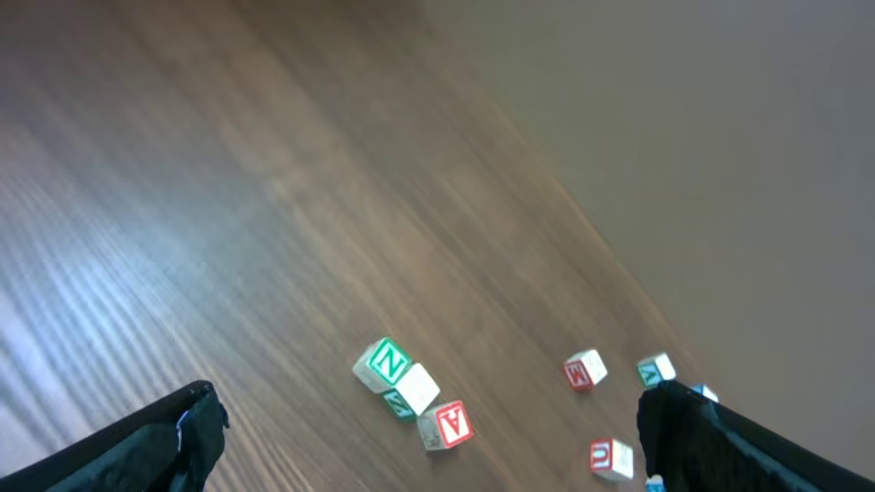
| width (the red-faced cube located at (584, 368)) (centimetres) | 4.1 |
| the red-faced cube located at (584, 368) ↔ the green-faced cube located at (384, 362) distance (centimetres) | 23.6 |
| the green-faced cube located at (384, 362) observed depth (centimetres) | 34.4 |
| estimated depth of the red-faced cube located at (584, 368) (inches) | 18.5 |
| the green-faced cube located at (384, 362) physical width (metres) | 0.034 |
